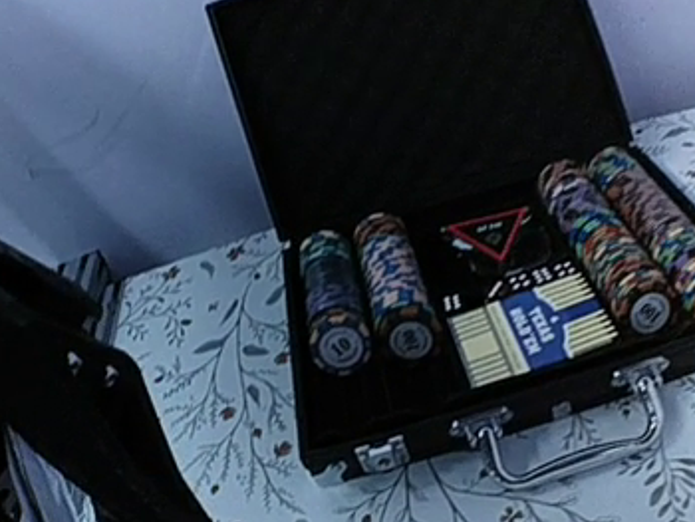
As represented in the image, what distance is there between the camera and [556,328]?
0.387 meters

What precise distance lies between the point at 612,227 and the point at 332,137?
0.225 m

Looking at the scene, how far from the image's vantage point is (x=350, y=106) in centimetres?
52.4

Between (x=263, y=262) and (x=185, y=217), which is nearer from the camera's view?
(x=263, y=262)

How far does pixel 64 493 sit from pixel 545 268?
0.366 metres

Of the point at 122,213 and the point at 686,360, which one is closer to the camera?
the point at 686,360

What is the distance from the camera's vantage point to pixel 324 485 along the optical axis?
378 millimetres

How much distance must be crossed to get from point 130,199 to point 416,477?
0.429 m

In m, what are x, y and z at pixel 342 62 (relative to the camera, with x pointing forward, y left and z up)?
(0.520, 0.003, 0.157)

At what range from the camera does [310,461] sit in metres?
0.361

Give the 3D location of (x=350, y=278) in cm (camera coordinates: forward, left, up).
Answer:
(46.0, -0.2, -1.2)

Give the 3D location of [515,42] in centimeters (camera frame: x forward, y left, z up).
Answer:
(51.2, -13.4, 17.5)

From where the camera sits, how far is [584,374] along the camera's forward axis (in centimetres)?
35.1

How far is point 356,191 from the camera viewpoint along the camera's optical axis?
20.86 inches

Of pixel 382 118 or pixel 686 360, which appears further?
pixel 382 118

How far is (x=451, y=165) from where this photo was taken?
52.5 centimetres

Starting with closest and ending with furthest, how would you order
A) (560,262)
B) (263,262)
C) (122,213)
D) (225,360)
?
(560,262), (225,360), (263,262), (122,213)

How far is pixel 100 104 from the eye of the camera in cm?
59.3

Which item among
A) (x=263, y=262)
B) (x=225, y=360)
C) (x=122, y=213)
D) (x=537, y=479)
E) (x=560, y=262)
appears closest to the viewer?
(x=537, y=479)

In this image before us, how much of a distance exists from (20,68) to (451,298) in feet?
1.438

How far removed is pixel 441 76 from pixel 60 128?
1.169 ft

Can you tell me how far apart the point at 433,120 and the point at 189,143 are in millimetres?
242

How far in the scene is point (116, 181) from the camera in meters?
0.642
